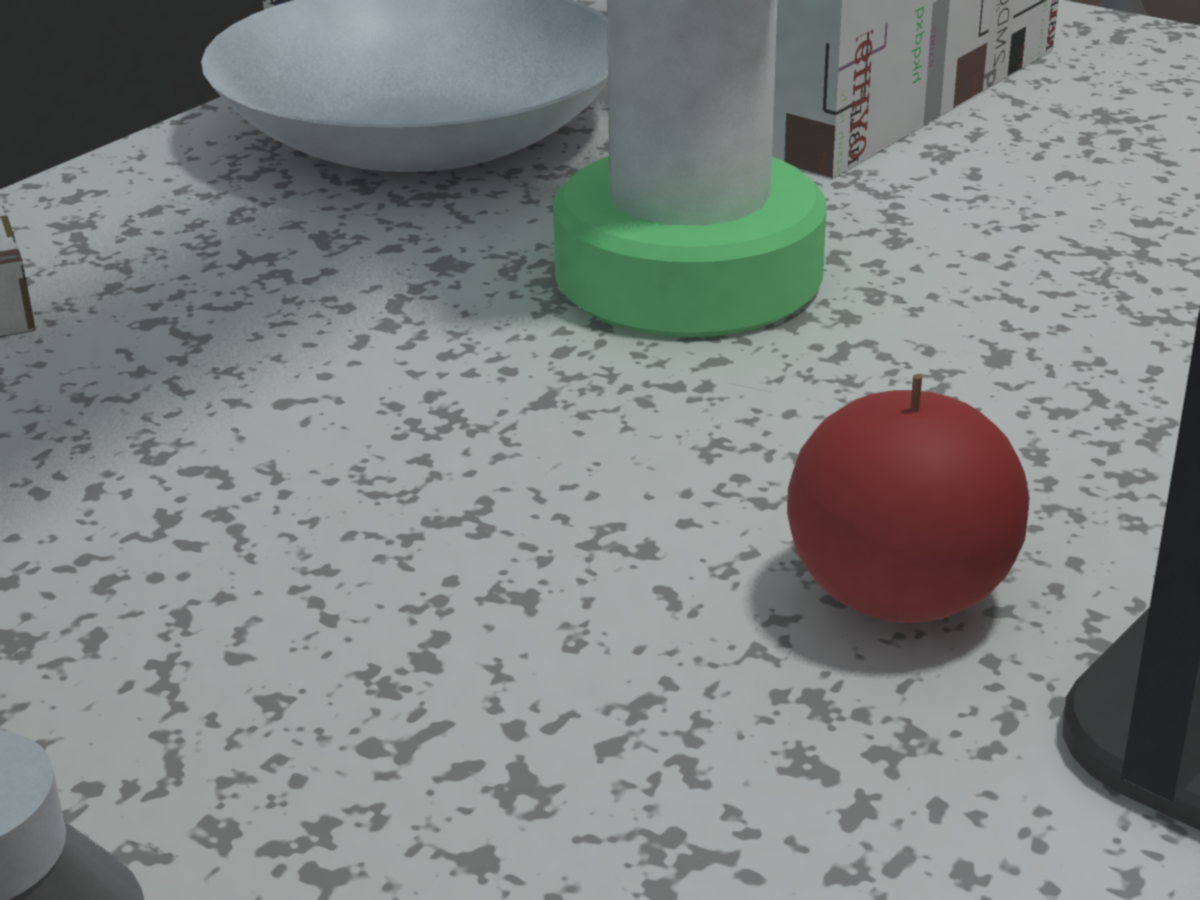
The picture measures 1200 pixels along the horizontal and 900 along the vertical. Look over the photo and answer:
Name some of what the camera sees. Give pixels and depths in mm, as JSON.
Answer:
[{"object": "bowl", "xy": [411, 77], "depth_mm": 878}]

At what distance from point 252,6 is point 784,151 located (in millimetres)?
652

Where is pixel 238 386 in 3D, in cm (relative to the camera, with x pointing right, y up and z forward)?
(-12.2, 2.1, 64.6)

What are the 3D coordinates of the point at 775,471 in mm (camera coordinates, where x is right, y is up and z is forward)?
(54, -7, 595)

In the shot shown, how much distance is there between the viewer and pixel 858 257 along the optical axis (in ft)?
2.377

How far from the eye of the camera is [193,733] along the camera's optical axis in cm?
49.1

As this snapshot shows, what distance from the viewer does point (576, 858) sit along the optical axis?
0.450 meters

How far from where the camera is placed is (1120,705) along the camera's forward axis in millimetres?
480

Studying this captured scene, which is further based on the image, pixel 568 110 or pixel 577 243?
pixel 568 110

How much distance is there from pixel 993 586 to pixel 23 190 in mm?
465

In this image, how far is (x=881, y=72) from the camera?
2.592ft

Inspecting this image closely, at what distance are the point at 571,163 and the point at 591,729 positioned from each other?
0.369m

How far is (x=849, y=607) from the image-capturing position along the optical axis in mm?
523

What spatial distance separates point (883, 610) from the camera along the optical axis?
0.508 meters

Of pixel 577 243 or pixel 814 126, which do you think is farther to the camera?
pixel 814 126

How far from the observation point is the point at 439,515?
0.577 m

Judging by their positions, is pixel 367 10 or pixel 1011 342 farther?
pixel 367 10

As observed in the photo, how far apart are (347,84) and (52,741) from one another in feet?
1.472
